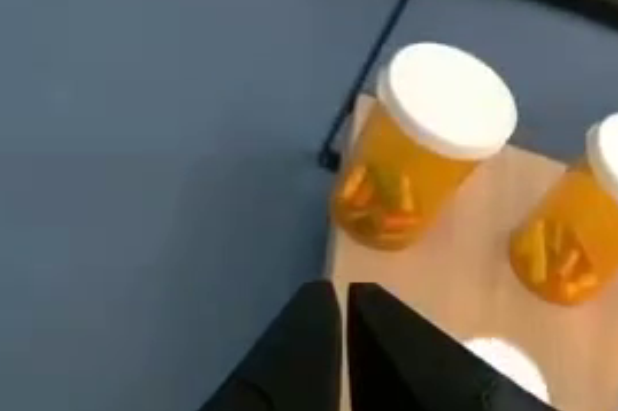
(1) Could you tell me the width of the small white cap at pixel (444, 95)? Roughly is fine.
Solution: Roughly 0.04 meters.
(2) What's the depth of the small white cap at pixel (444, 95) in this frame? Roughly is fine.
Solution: It's 0.24 meters away.
